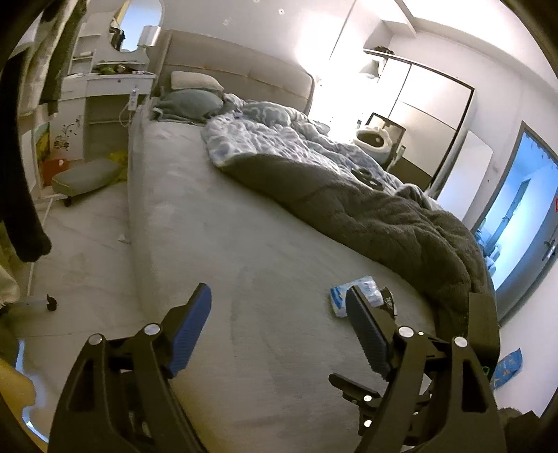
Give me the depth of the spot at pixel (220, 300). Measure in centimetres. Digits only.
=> 26.0
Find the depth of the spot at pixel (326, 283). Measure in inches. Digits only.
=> 13.6
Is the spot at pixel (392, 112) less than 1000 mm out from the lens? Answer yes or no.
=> no
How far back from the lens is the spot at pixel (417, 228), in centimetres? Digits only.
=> 43.1
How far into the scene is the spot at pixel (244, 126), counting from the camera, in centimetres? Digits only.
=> 98.3
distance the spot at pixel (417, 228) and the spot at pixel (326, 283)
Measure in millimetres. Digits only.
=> 280
